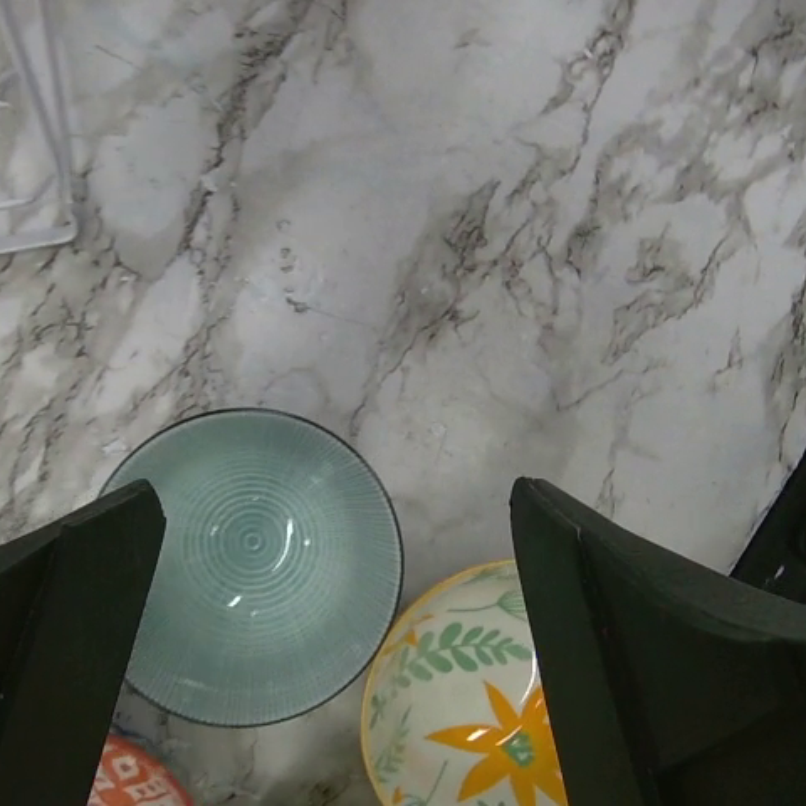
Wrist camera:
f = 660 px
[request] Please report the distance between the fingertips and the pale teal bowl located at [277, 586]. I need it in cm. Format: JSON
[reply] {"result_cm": 15.5}
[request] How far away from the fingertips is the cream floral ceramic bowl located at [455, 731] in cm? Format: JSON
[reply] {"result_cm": 19.6}
